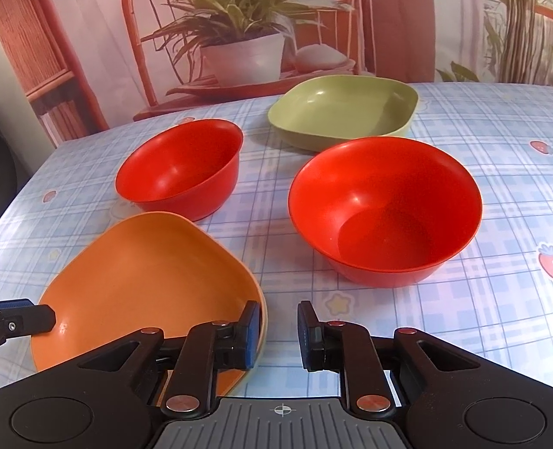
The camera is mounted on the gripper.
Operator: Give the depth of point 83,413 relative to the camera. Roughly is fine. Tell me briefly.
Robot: Maybe 5 cm.
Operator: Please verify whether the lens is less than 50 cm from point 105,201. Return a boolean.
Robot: True
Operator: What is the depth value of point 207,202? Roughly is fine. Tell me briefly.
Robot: That's 25 cm.
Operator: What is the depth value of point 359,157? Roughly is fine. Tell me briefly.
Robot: Around 23 cm.
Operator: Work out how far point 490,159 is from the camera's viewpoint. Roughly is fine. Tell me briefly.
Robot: 25 cm or so.
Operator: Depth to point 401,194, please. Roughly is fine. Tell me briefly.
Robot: 23 cm from the camera.
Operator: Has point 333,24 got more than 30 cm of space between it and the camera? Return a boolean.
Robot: True
